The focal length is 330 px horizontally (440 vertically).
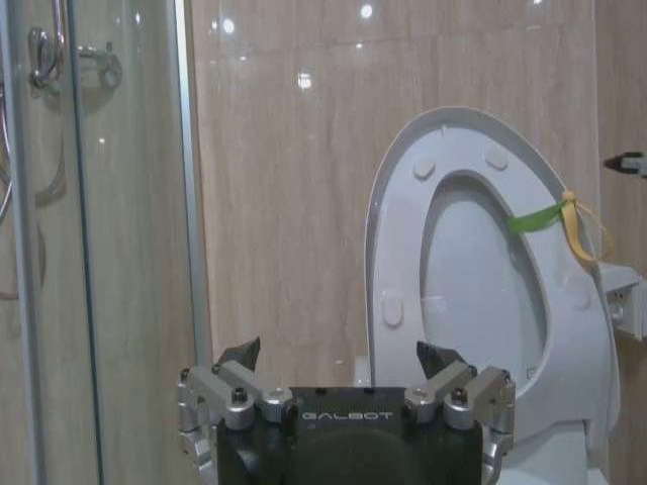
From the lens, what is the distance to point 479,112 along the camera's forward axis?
625mm

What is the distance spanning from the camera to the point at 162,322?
77.6 centimetres

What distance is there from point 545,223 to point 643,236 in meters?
0.436

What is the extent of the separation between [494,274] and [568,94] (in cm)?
52.0

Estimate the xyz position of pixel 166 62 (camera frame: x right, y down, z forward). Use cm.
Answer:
(-39.3, -34.8, 81.7)

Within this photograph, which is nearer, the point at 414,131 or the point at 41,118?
the point at 41,118

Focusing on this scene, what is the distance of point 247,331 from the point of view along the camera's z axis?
84.6 cm

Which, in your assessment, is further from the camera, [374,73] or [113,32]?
[374,73]

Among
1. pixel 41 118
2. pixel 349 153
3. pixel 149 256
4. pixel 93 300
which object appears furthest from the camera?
pixel 349 153

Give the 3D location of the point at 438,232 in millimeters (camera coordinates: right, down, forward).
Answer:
(210, -21, 601)

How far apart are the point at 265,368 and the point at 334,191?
383mm

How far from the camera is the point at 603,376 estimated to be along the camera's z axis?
479mm

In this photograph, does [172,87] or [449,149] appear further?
[172,87]

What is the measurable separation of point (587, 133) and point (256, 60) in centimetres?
87.2

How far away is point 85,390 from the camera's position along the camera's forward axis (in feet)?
1.756

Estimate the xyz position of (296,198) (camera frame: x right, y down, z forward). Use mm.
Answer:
(-72, -97, 862)

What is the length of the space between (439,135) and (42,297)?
672 mm

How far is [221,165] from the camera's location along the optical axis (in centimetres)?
87.6

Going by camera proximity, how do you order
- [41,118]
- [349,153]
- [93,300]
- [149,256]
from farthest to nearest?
[349,153] → [149,256] → [93,300] → [41,118]

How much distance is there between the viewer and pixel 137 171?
2.251 feet

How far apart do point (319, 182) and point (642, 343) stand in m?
0.813

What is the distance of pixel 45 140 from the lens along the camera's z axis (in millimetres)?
456

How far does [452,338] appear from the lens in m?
0.582
